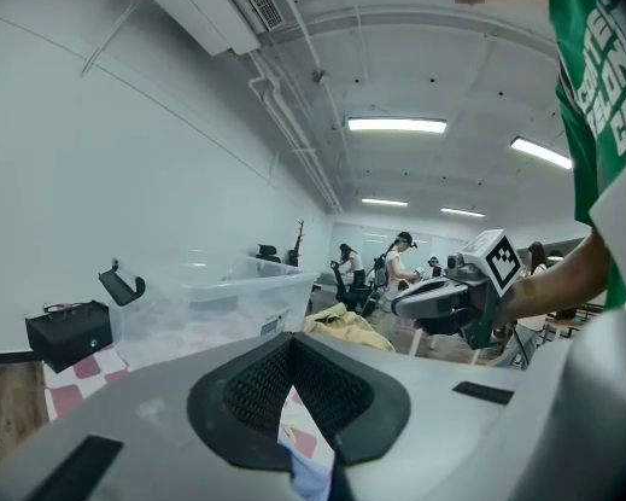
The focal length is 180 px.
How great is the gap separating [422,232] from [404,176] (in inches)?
67.90

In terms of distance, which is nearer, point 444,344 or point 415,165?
point 444,344

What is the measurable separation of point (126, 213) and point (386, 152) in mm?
4644

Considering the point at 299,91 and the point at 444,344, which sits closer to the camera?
the point at 299,91

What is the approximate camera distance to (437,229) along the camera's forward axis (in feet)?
16.53

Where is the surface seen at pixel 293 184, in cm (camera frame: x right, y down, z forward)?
(-37.7, -136.3, 358.5)

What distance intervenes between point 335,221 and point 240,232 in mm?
4134

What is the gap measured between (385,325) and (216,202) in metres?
2.45

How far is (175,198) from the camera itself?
1346 millimetres

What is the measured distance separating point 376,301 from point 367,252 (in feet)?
12.01

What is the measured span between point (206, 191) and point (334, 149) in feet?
10.98

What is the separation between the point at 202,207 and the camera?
1.65 m

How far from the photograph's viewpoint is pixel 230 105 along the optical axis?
1.69 meters

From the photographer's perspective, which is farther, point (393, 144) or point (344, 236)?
point (344, 236)

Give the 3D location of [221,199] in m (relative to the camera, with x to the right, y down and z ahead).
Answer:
(-1.051, -0.591, 1.898)

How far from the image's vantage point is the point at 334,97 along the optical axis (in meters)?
2.35

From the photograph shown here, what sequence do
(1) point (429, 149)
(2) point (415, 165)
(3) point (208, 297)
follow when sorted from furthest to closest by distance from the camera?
(2) point (415, 165), (1) point (429, 149), (3) point (208, 297)

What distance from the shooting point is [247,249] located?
2.53m

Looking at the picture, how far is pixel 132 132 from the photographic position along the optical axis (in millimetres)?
820

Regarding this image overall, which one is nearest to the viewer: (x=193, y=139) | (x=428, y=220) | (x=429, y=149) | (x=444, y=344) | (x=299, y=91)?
(x=193, y=139)

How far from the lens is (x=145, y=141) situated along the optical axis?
94.7cm

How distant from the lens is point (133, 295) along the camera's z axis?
20.1cm

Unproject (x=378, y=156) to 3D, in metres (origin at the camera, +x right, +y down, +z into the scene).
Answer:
(1.599, -2.225, 4.017)
